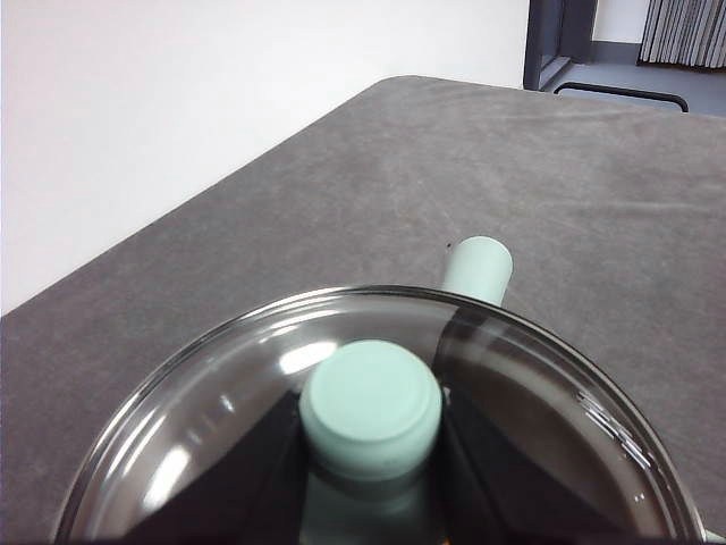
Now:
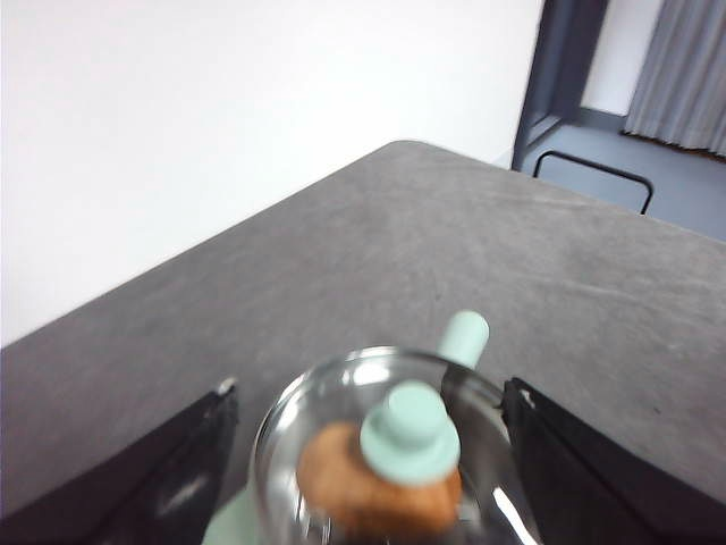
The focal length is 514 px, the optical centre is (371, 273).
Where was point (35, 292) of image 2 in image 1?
out of view
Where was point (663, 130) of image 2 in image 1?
[683, 53]
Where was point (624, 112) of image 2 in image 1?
[638, 40]
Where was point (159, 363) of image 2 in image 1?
[95, 374]
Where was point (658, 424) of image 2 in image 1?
out of view
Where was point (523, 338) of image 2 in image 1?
[568, 279]
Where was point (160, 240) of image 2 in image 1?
[97, 223]
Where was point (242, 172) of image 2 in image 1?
[190, 128]
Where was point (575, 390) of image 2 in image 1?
[650, 335]
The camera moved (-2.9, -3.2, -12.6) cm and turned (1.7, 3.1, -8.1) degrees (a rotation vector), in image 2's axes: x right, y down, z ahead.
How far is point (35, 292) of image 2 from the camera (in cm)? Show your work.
In image 1: out of view, so can't triangulate
Depth by eye ≈ 50.2 cm
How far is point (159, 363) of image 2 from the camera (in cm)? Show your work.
In image 1: (95, 374)
Lens distortion: small
Without the rotation = (95, 374) rotated by (-1.7, -3.1, 8.1) degrees = (43, 350)
Disparity in x = 43 - 159 = -116 px
Pixels from centre = 43 - 371 = -328 px
Depth = (focal length * move right - pixels from centre * move ahead) / disparity = (514 * (-2.9) - (-328) * (-12.6)) / (-116) = (-1490.6 - 4132.8) / (-116) = -5623.4 / (-116) = 48.5 cm
